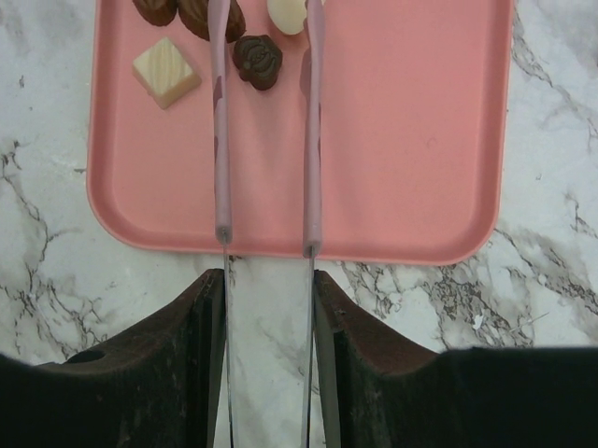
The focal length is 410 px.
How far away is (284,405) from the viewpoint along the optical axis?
230 millimetres

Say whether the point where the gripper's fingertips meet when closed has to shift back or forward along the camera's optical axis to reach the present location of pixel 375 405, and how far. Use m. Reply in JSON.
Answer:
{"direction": "back", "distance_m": 0.099}

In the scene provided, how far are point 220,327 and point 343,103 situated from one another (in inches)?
5.87

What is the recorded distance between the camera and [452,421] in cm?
3.4

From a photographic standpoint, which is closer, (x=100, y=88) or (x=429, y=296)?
(x=100, y=88)

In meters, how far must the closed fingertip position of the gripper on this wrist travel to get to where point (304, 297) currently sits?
0.085

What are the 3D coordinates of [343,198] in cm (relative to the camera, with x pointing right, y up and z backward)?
(2.5, 1.4, -22.8)

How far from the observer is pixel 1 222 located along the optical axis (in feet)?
0.688

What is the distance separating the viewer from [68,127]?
212 millimetres

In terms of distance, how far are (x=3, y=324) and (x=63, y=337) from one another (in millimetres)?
32

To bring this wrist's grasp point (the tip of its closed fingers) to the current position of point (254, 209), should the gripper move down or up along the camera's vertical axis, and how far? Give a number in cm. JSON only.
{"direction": "up", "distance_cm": 2.8}

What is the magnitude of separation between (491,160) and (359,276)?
0.324ft

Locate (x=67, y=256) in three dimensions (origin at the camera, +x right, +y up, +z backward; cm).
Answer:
(-12.5, -1.7, -21.4)

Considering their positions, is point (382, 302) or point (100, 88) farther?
point (382, 302)

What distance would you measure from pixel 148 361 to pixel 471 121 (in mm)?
225

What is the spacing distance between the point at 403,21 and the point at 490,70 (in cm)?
5.7

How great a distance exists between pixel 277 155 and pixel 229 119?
0.033m

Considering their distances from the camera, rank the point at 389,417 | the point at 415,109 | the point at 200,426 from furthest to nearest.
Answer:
1. the point at 415,109
2. the point at 200,426
3. the point at 389,417

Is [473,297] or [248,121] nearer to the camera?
[248,121]

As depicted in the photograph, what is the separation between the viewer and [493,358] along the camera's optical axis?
3.4cm

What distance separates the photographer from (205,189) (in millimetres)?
220

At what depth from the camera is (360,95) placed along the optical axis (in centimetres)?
22.8

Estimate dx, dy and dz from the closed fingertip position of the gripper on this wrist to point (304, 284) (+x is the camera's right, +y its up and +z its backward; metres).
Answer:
(0.014, -0.014, -0.081)

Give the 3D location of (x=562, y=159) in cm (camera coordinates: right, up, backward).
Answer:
(15.7, 3.9, -24.6)

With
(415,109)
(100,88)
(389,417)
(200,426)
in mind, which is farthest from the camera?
(415,109)

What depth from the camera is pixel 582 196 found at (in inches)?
9.78

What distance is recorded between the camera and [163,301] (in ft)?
0.724
